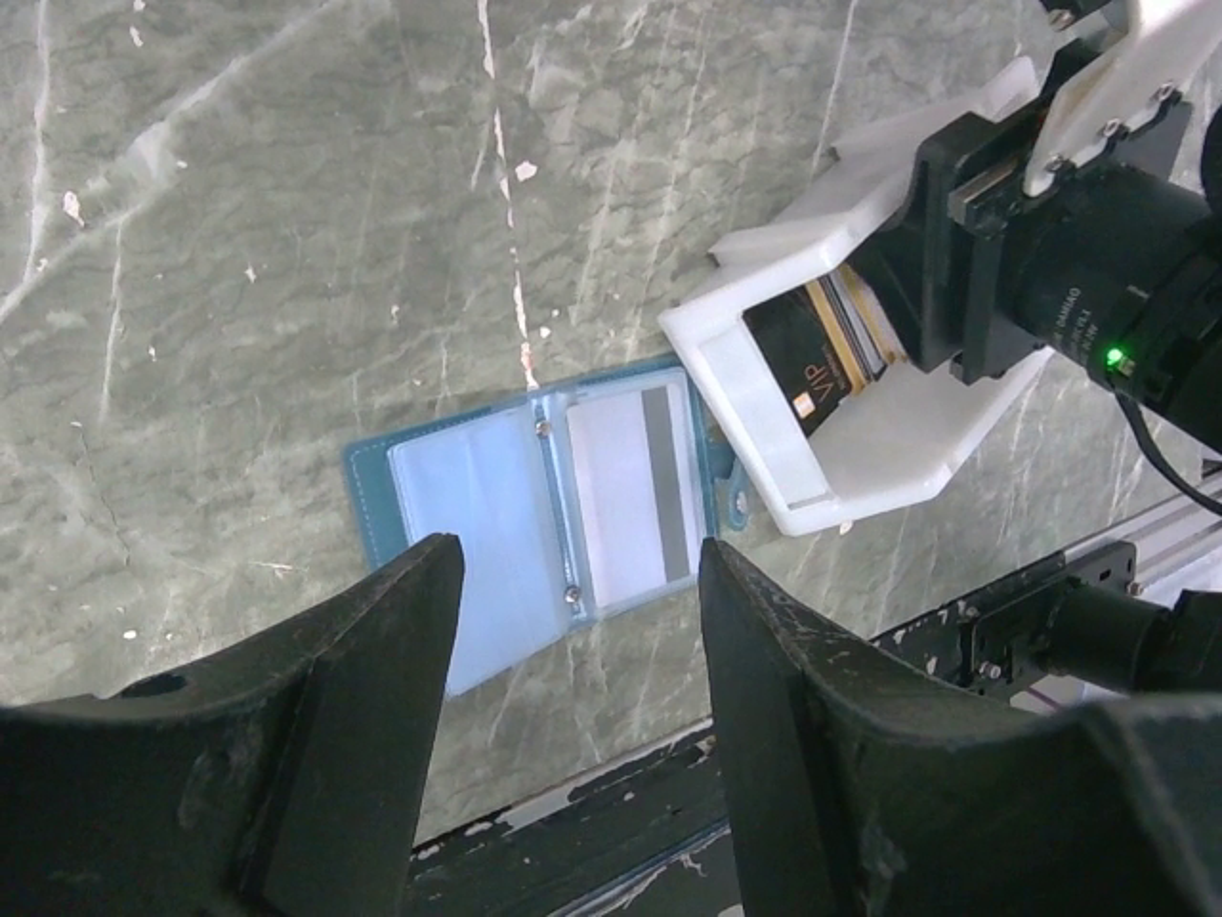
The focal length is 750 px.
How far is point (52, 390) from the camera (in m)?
0.216
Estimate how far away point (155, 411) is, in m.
0.230
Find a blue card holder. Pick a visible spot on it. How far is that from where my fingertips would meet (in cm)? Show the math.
Where the fingertips would meet: pixel (615, 558), depth ≈ 14.9 cm
Blue card holder: pixel (575, 491), depth ≈ 29.9 cm
Forward = object depth - fingertip depth = 29.9 - 14.9 = 15.0 cm
Right of the fingertips ≈ -1.5 cm
Down from the fingertips ≈ -0.7 cm
Straight-line distance = √(forward² + right² + down²) = √(15.0² + (-1.5)² + (-0.7)²) = 15.1 cm
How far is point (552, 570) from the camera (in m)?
0.296
